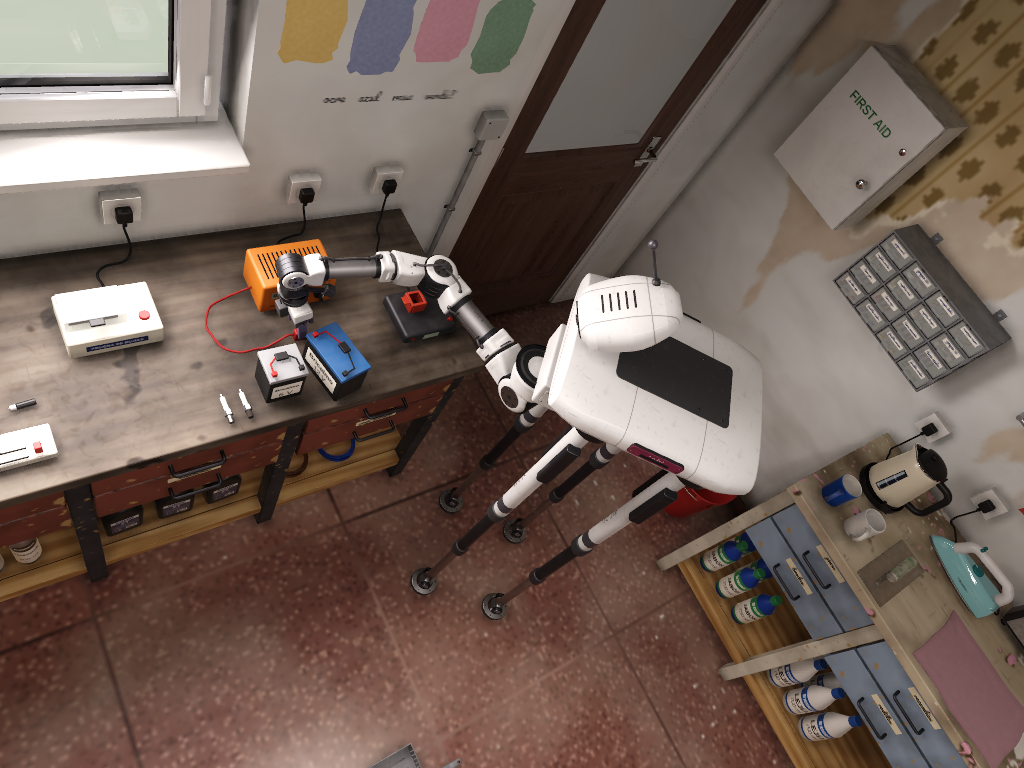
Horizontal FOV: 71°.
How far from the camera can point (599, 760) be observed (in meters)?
2.516

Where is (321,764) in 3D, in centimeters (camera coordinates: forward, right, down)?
(218.3, -58.3, 116.4)

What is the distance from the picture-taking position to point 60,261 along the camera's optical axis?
1.726 metres

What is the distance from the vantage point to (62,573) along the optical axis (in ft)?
6.668

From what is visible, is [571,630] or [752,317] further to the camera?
[752,317]

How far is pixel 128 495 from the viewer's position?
5.722 feet

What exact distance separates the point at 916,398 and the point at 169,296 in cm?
242.2

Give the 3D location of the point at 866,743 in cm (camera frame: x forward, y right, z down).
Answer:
(278.8, 138.4, 140.4)

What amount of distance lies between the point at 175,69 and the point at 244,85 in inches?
5.61

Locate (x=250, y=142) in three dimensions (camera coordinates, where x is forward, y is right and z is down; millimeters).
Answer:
(1732, -635, -586)

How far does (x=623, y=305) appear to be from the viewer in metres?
1.481

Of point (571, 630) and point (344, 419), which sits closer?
point (344, 419)

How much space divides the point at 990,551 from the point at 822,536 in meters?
0.685

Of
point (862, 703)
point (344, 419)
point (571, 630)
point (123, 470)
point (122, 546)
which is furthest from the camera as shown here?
point (571, 630)

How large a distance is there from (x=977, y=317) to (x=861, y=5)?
1.090 metres

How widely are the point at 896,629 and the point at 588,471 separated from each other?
104.4 cm

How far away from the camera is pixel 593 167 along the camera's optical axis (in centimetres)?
263.4

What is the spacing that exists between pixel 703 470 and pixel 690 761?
165.6 cm

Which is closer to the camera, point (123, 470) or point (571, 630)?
point (123, 470)

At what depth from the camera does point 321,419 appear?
190.7 centimetres

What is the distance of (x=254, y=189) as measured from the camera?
1877 millimetres

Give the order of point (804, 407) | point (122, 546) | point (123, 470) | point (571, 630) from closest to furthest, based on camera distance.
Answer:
1. point (123, 470)
2. point (122, 546)
3. point (571, 630)
4. point (804, 407)

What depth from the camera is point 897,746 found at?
227.3 cm
